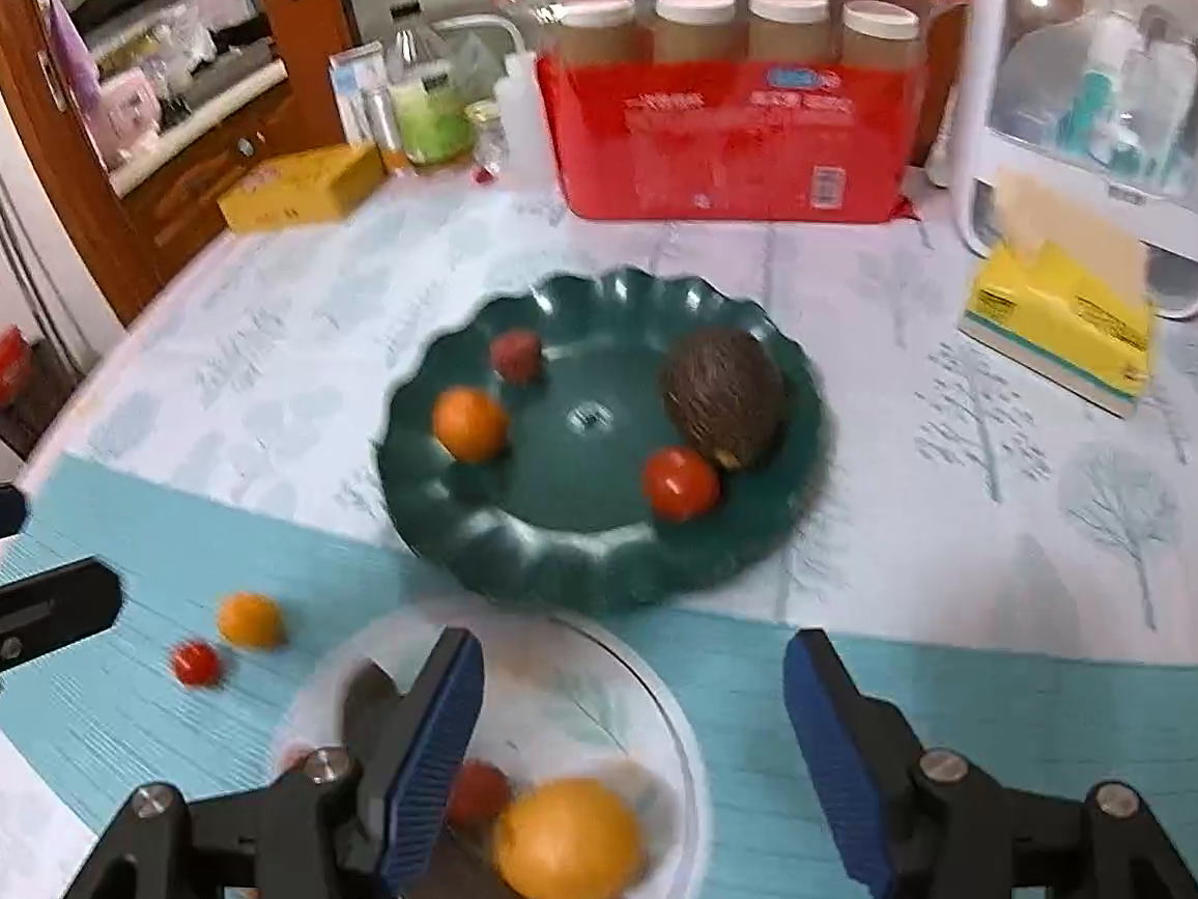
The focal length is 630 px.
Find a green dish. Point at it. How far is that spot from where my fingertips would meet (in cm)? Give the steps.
Where the fingertips would meet: at (638, 649), depth ~ 12.9 cm
Green dish: at (525, 559), depth ~ 29.8 cm
Forward = object depth - fingertip depth = 29.8 - 12.9 = 16.9 cm
Right of the fingertips ~ -5.2 cm
Down from the fingertips ~ 0.4 cm
Straight-line distance = sqrt(forward**2 + right**2 + down**2) = sqrt(16.9**2 + (-5.2)**2 + 0.4**2) = 17.7 cm
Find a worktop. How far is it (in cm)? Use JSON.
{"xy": [993, 507], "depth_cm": 30.1}
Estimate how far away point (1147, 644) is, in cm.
23.8
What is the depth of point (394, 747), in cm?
8.1
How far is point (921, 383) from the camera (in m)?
0.360
